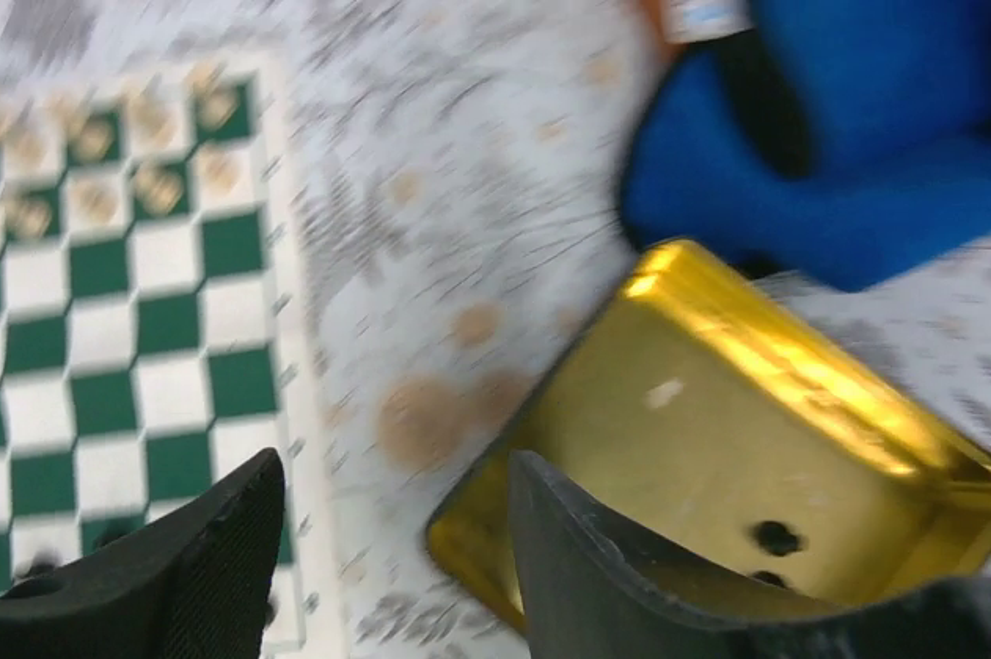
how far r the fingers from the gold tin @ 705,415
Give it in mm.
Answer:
217
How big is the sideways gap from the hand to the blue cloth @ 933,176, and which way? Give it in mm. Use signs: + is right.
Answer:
+188
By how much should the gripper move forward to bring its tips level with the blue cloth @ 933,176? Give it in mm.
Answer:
126
